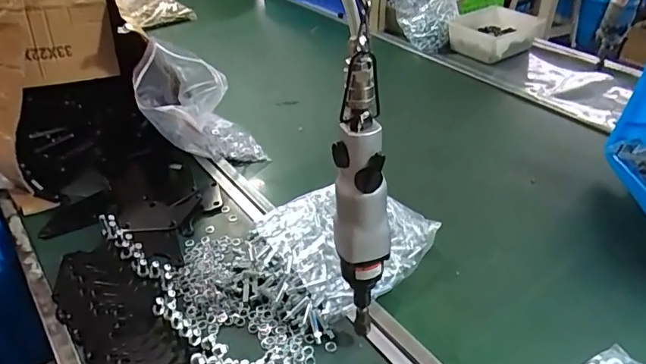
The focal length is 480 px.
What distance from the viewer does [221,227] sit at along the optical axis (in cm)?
69.0

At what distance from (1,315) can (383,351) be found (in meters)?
0.58

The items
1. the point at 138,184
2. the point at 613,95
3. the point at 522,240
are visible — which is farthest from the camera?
the point at 613,95

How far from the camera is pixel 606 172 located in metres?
0.78

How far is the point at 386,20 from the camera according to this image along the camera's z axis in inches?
54.10

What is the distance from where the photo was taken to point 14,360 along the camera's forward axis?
0.74 metres

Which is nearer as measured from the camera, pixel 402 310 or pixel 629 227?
pixel 402 310

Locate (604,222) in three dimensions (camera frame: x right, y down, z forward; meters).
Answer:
(0.413, 0.060, 0.702)

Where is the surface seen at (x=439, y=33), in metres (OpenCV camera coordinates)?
(0.299, -0.381, 1.230)

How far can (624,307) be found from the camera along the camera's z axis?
1.913ft

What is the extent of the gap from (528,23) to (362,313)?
101.2cm

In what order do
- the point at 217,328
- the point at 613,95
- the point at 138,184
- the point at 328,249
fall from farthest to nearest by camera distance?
the point at 613,95
the point at 138,184
the point at 328,249
the point at 217,328

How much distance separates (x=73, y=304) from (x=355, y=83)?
43.0cm

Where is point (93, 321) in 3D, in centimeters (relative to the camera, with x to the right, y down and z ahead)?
(-26.0, 15.8, 54.1)

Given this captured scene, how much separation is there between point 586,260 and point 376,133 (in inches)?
16.77

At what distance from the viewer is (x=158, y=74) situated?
0.70m

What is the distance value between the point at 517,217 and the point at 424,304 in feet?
0.79

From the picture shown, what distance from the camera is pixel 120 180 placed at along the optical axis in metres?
0.79

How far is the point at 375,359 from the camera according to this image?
0.51 m

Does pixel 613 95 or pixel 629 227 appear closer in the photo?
pixel 629 227

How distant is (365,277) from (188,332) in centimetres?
20.4

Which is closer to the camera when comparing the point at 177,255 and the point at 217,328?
the point at 217,328

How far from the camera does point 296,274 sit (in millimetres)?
579
